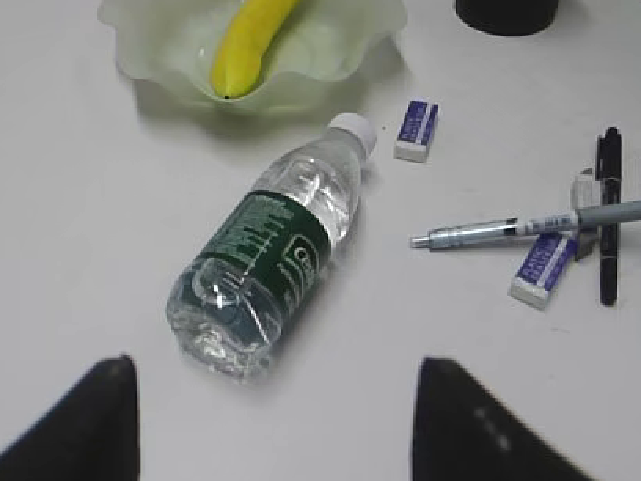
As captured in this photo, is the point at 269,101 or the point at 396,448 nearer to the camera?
the point at 396,448

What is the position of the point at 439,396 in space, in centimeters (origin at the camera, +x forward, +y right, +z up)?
(10.5, 1.6, -2.1)

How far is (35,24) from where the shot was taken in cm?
60.5

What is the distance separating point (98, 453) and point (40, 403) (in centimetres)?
32.3

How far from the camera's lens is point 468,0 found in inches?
23.83

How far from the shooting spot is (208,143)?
0.52m

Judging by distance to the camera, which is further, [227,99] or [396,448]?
[227,99]

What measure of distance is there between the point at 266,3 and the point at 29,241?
0.24 m

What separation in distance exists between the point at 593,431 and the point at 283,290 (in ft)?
0.54

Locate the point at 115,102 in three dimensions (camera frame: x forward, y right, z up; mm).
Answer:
(544, -148, 99)

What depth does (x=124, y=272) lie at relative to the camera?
44.7 cm

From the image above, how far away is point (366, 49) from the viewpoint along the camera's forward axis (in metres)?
0.52

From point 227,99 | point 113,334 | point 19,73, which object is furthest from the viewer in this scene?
point 19,73

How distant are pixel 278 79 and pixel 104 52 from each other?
6.97 inches

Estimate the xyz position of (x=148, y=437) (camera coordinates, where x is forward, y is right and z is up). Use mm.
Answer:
(381, -85, -97)

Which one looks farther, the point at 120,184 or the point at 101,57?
the point at 101,57

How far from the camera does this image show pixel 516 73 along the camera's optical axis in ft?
1.88

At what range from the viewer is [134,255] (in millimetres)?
455

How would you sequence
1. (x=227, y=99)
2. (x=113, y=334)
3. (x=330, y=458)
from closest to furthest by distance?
(x=330, y=458), (x=113, y=334), (x=227, y=99)

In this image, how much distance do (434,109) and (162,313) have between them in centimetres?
23.0

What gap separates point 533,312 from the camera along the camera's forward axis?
0.44 meters

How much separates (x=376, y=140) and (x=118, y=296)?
0.19 metres

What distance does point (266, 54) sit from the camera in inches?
22.75
